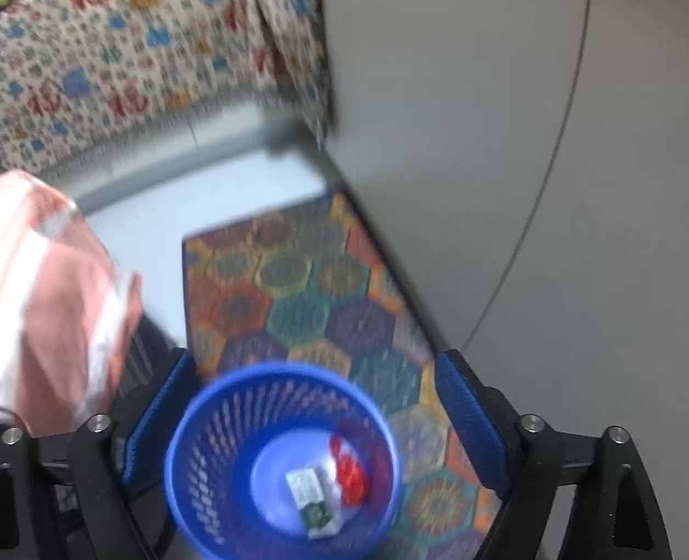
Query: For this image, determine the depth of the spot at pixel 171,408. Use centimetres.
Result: 8.0 centimetres
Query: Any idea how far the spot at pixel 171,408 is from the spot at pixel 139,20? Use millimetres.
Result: 878 millimetres
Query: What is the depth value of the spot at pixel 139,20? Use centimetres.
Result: 49.5 centimetres
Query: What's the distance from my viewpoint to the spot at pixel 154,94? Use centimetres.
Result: 67.0 centimetres
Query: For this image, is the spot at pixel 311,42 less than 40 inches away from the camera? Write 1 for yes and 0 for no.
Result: 1
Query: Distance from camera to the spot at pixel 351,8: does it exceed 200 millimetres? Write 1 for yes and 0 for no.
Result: 1
